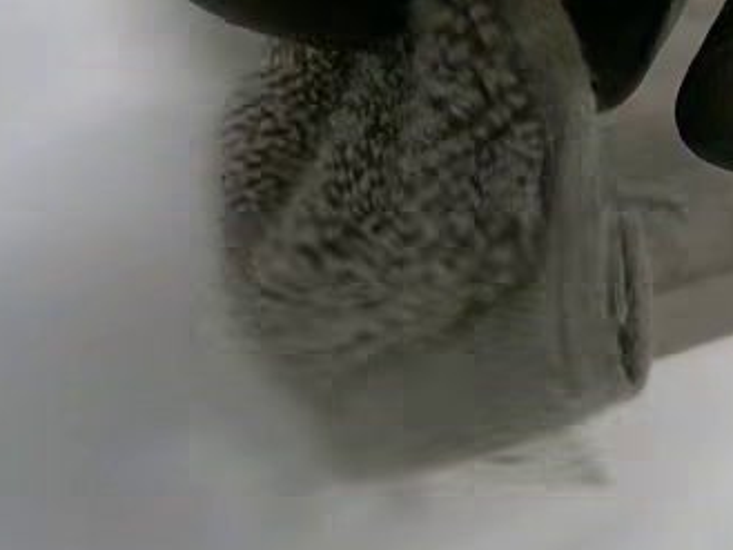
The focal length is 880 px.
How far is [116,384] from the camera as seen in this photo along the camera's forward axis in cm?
23.0

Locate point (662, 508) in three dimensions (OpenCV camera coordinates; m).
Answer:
(0.091, 0.072, 0.271)

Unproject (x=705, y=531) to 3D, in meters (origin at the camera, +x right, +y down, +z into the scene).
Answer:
(0.106, 0.080, 0.275)

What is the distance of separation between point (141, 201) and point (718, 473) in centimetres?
19.3

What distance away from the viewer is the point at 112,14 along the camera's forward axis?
232 mm

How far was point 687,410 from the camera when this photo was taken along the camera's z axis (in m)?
0.275

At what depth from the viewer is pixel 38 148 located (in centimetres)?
22.8

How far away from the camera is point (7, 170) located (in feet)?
0.745

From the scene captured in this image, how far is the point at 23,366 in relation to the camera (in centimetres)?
22.6

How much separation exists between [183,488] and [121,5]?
125 millimetres

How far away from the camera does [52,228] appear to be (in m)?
0.228

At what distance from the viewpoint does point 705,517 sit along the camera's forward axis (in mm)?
275

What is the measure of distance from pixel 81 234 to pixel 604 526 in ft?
0.558

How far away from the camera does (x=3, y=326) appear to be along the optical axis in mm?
226

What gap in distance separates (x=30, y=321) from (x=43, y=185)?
3.4cm

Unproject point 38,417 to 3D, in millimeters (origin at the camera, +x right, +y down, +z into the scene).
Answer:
(-78, 34, 227)
